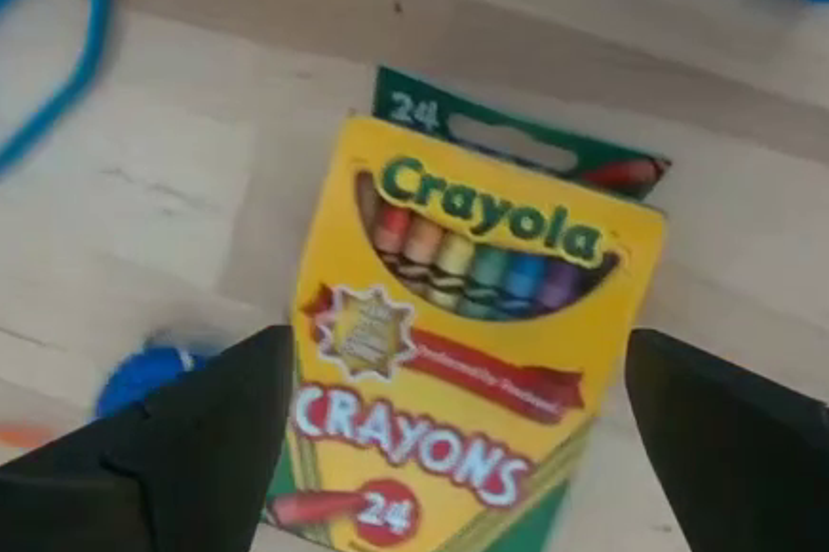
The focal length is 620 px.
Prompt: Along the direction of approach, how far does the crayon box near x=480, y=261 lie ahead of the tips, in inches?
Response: About 1.1 in along the axis.

